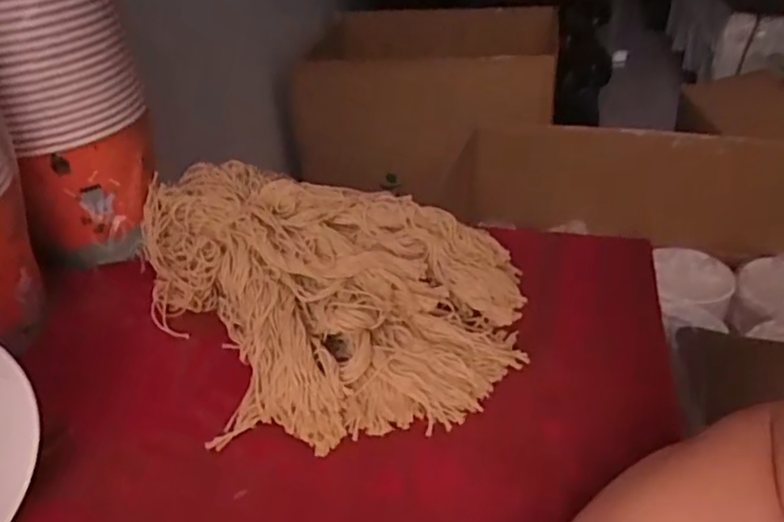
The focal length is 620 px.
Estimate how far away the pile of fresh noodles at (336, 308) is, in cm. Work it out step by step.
Opposite edges: (151, 303), (526, 303)
True size: about 30.4 cm
Apparent size = 526 - 151 = 375 px
Distance from the camera = focal length * true size / apparent size = 620 * 30.4 / 375 = 50.3 cm
